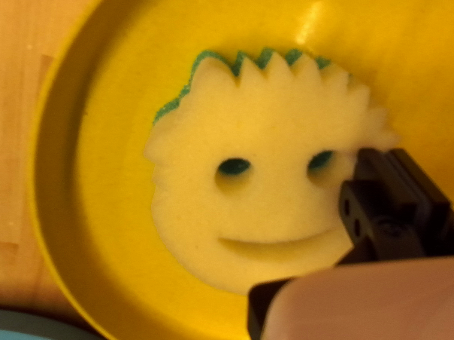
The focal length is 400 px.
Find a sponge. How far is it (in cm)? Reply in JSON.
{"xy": [268, 127], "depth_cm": 14.5}
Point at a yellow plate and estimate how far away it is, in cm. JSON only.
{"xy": [111, 135], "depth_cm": 17.5}
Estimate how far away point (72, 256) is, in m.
0.187
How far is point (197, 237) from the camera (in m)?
0.161
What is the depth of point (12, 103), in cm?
16.6
